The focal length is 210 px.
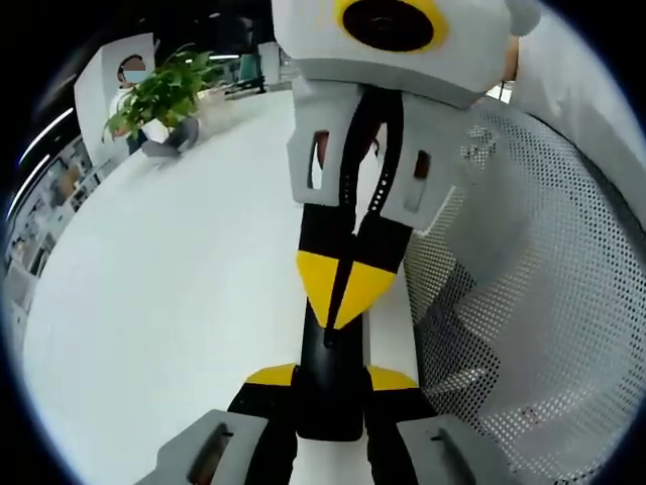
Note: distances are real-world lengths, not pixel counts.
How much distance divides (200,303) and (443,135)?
20.3 cm

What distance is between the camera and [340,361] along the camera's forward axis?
0.115 meters

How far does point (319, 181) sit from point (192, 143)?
431 millimetres

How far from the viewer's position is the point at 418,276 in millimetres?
184

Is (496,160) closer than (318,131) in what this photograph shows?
No

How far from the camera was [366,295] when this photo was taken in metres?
0.106

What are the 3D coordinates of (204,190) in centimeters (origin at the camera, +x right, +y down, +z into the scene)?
(-19.5, -10.5, 26.6)

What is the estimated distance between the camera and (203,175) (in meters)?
0.299

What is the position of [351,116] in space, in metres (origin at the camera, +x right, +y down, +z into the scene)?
(0.008, -0.062, 0.076)

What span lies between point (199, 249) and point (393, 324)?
199 millimetres

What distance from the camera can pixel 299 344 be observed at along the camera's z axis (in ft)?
0.454

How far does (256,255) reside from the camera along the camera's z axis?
187 mm

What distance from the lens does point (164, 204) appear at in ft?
0.835

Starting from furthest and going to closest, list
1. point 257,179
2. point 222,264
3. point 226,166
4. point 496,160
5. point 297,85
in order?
point 226,166, point 257,179, point 222,264, point 496,160, point 297,85

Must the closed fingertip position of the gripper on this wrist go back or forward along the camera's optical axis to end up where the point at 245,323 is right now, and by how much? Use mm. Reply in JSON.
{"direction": "forward", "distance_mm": 22}

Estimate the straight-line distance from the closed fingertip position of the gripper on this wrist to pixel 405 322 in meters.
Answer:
0.059

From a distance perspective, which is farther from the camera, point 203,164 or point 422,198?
point 203,164

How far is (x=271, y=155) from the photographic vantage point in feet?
1.063

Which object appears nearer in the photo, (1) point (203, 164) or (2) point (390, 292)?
(2) point (390, 292)

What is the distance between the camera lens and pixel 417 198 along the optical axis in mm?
88

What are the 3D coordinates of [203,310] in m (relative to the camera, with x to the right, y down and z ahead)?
(-0.109, 0.042, 0.151)

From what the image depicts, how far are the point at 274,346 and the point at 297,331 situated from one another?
0.064ft

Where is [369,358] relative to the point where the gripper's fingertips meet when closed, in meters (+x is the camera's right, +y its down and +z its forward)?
(0.027, 0.015, 0.007)

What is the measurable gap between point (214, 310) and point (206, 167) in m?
0.307

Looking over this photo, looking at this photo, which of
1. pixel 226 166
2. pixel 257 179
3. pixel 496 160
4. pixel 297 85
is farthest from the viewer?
pixel 226 166

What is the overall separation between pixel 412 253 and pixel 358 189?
4.23 inches

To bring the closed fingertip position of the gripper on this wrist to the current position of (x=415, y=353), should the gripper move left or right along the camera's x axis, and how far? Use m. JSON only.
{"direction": "right", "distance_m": 0.060}
